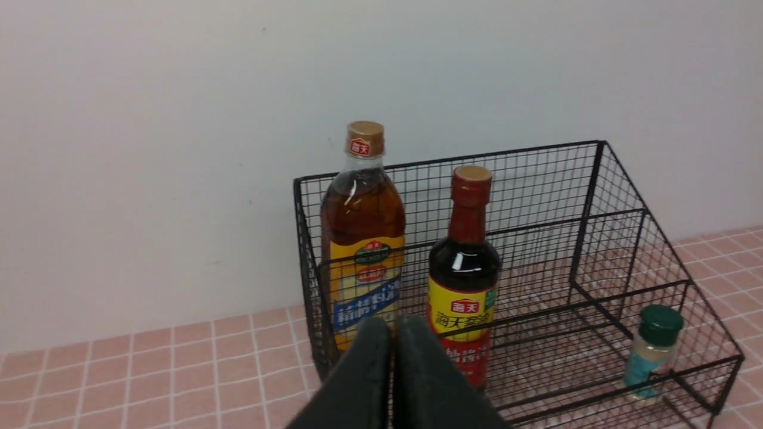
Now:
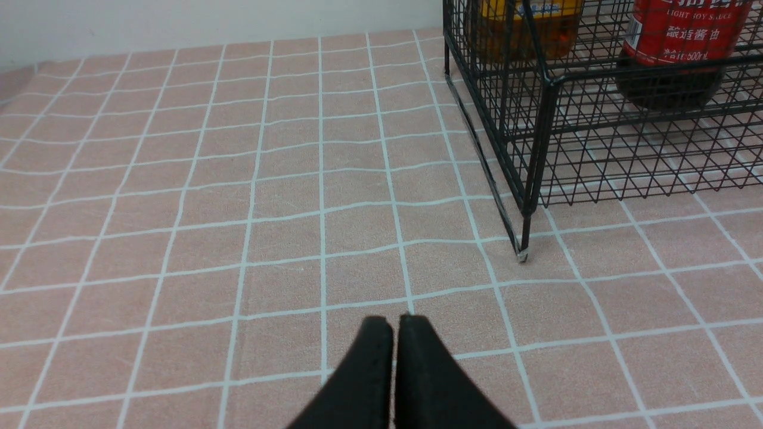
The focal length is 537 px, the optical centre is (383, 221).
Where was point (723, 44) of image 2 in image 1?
[482, 364]
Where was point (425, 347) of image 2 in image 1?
on the gripper
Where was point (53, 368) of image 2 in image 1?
out of view
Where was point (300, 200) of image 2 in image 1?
out of view
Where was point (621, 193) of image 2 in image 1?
out of view
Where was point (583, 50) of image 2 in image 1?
hidden
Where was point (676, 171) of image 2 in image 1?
out of view
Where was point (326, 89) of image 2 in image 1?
[221, 380]
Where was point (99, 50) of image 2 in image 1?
[19, 350]
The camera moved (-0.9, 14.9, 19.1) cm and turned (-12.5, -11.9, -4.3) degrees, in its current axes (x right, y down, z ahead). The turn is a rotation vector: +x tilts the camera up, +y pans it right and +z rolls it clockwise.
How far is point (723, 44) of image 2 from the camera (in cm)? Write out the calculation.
In image 1: (482, 364)
Lens distortion: small
Without the rotation = (482, 364) rotated by (12.5, 11.9, 4.3) degrees = (591, 259)
Shift in y = 259 − 44 = 215 px
Pixels from centre = 259 − 221 = 38 px
Depth = (focal length × move down − pixels from centre × move ahead) / shift = (537 × 14.9 − 38 × 19.1) / 215 = (8001.3 − 725.8) / 215 = 7275.5 / 215 = 33.8 cm
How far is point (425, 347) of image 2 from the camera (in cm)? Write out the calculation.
In image 1: it moves with the camera, so can't triangulate
Depth by eye ≈ 9.8 cm
